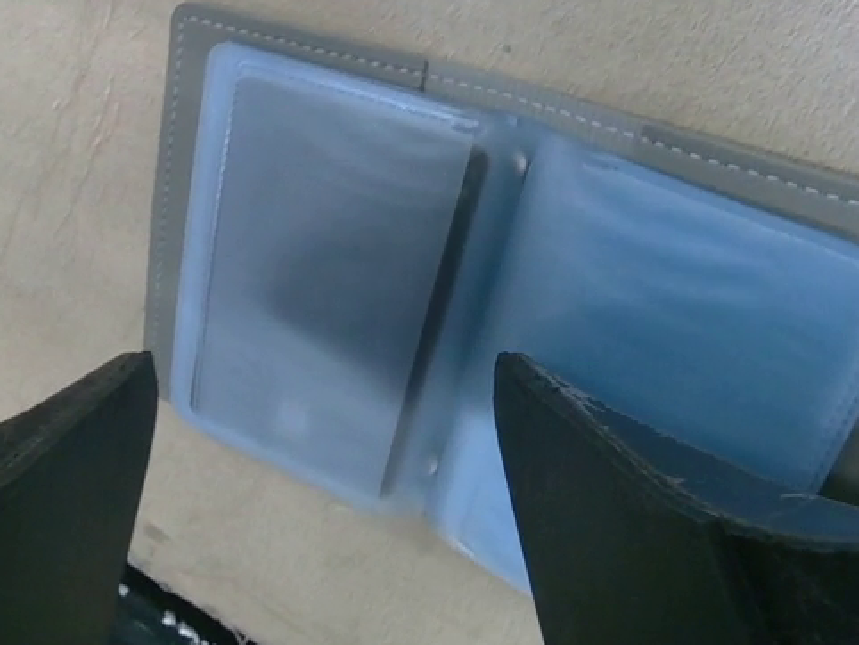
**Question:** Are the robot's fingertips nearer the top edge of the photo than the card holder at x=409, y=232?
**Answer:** No.

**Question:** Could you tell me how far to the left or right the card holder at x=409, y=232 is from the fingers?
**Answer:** Right 1.8 cm.

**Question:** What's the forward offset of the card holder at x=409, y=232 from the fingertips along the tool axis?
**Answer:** 2.7 cm.

